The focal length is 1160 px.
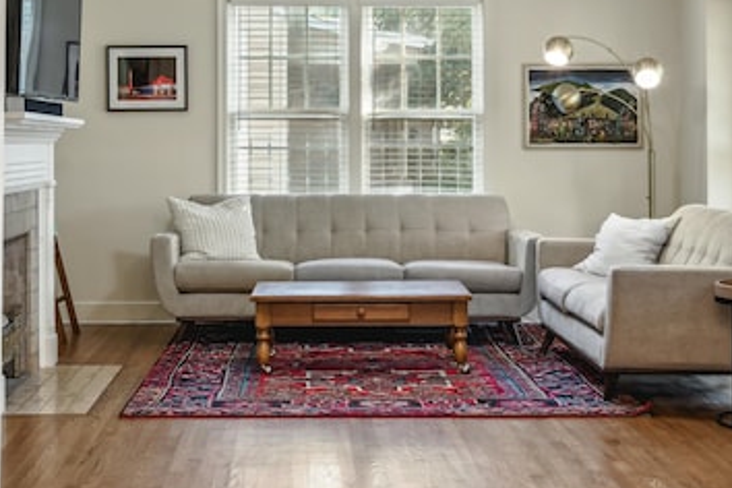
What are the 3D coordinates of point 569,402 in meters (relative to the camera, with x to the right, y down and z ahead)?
(0.95, 0.74, 5.48)

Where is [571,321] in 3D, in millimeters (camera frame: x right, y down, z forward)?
(1078, 405, 6145)

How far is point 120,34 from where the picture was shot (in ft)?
25.7

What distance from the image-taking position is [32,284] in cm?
623

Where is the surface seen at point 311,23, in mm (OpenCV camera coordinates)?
(-378, -1519, 7948)

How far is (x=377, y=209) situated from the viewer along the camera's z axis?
7.78m

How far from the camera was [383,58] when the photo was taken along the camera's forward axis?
26.2ft

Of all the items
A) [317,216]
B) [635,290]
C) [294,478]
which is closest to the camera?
[294,478]

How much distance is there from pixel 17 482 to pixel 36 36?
81.3 inches

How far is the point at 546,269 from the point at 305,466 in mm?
2925

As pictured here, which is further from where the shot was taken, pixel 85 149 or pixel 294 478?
pixel 85 149

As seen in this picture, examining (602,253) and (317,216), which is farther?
(317,216)

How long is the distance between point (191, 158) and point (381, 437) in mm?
3639

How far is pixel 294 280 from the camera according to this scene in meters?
7.13

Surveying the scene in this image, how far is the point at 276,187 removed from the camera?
8017mm

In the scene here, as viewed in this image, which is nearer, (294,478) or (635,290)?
(294,478)

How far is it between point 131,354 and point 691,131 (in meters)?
3.93

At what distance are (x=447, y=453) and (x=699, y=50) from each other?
409 centimetres

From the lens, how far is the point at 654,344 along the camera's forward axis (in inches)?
210

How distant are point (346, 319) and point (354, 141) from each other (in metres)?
2.24

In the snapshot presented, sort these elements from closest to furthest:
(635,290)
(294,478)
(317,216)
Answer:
(294,478)
(635,290)
(317,216)

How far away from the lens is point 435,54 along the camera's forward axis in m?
8.01

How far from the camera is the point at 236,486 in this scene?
13.5 ft
